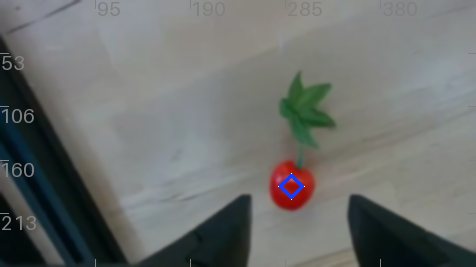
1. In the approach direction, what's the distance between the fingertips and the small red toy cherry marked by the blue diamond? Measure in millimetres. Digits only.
37
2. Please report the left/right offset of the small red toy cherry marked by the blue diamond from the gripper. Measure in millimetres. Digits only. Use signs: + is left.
4
